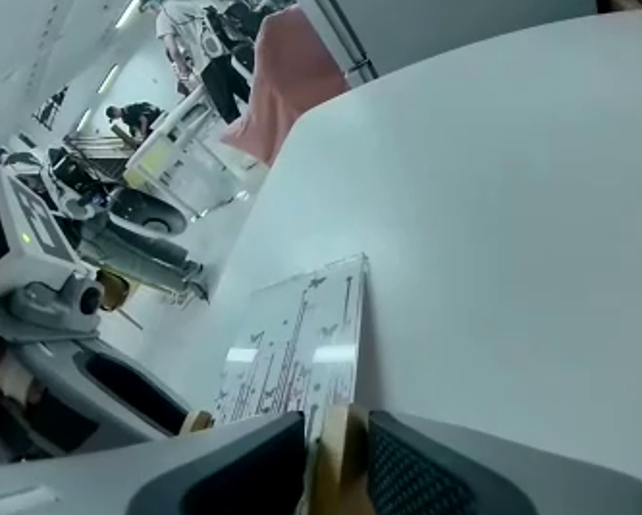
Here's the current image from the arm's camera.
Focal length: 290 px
[INFO] depth to pixel (311, 243): 0.21 metres
[INFO] pixel (482, 286) depth value: 0.12 metres
[INFO] range to pixel (151, 174): 2.54 metres
[INFO] estimated depth of pixel (328, 91): 1.06 metres
[INFO] viewer distance to pixel (438, 313): 0.13 metres
